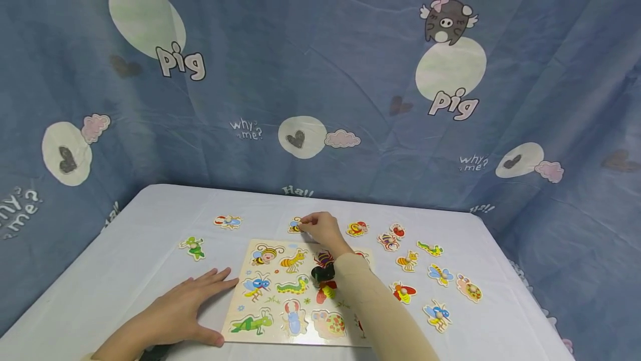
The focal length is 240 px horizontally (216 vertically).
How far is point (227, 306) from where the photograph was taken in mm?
455

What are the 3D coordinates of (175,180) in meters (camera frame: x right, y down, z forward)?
(-0.456, 0.002, 0.723)

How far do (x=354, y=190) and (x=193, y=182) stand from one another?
491mm

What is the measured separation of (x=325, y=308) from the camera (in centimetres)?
48.0

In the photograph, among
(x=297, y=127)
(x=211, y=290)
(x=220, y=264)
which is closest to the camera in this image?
(x=211, y=290)

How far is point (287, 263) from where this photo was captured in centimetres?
54.5

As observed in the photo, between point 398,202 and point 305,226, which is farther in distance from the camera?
point 398,202

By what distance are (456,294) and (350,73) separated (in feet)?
1.936

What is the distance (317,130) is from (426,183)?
1.208 ft

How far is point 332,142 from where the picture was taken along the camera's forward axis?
63.6 cm

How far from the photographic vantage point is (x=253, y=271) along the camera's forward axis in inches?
20.31

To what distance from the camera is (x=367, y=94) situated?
21.71 inches

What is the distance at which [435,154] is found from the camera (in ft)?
2.143

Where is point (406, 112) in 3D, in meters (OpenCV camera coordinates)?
(0.188, -0.181, 0.584)

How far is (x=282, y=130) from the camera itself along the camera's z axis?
0.597 meters

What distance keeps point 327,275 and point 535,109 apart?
0.650 meters

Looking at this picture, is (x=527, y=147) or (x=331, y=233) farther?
(x=527, y=147)

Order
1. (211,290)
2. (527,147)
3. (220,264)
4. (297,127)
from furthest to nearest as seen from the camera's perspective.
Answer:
1. (527,147)
2. (297,127)
3. (220,264)
4. (211,290)

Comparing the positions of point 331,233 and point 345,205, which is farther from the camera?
point 345,205

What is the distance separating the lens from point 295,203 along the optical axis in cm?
70.9

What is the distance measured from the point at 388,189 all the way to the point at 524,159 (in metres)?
0.383

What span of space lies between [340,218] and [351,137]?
9.82 inches

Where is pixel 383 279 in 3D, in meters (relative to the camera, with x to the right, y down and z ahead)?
(0.124, 0.250, 0.551)
